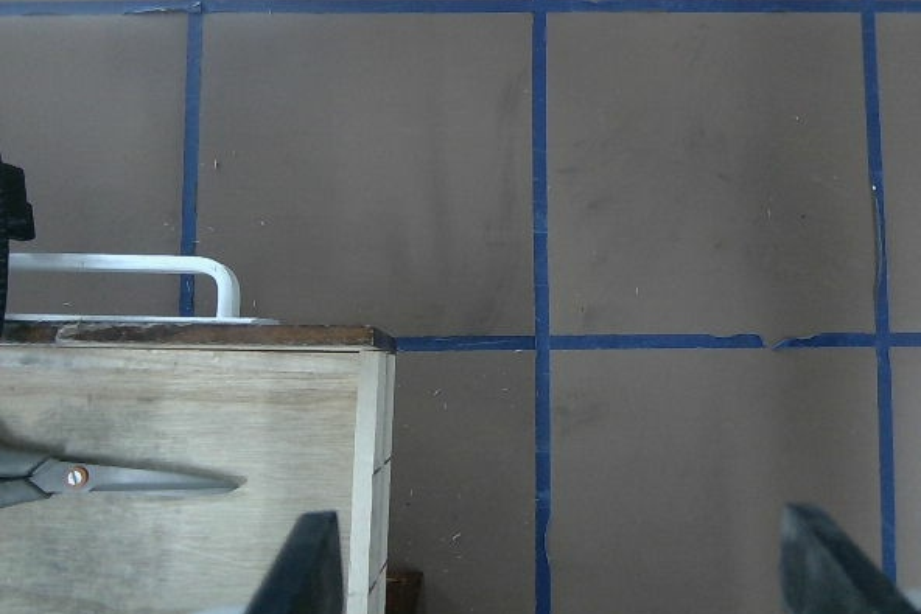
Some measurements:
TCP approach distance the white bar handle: 19 cm.
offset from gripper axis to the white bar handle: Left by 22 cm and up by 4 cm.
